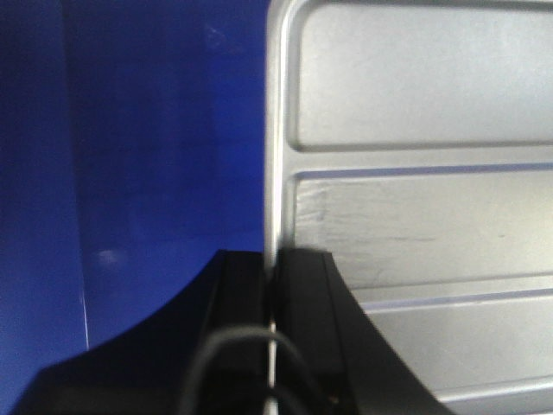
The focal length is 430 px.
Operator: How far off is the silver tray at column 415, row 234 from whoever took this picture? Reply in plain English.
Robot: Close to 14 centimetres.
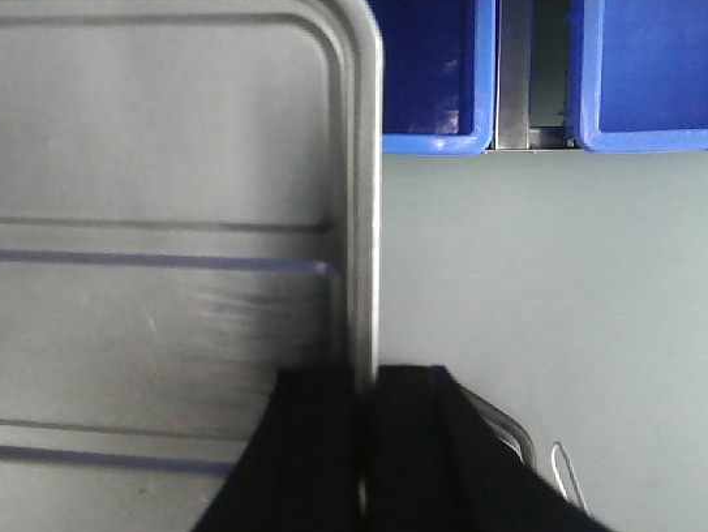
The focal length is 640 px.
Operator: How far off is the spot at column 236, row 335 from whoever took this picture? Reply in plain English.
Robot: Close to 13 centimetres.
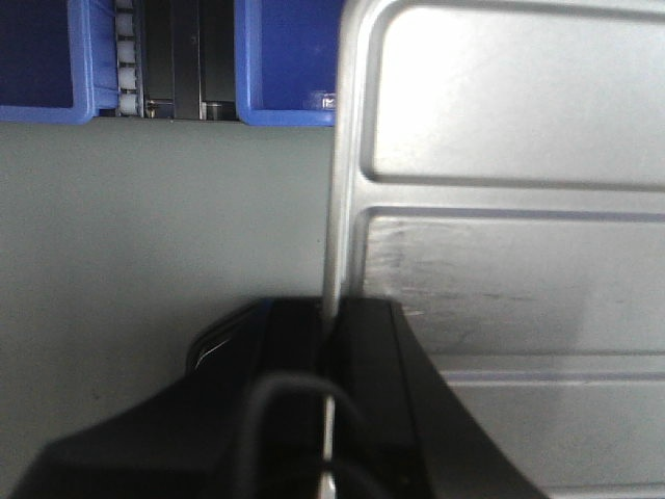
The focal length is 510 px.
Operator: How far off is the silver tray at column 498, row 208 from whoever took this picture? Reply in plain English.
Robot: Close to 13 centimetres.
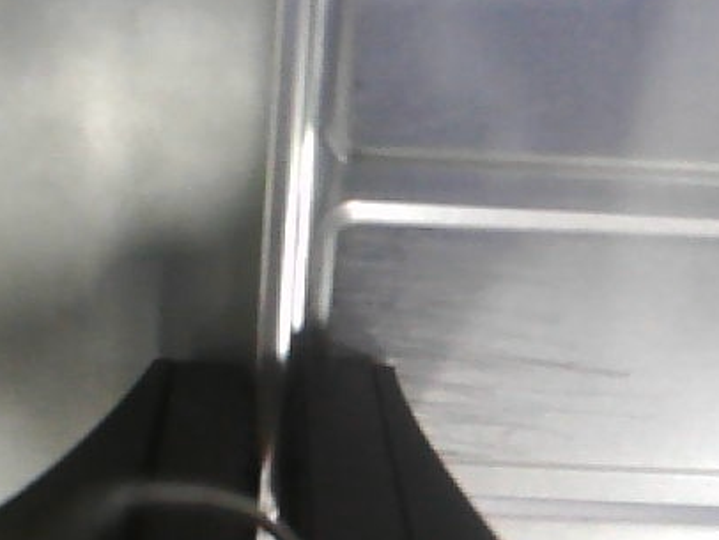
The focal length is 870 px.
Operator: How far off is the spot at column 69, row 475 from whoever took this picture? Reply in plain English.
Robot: Close to 8 centimetres.
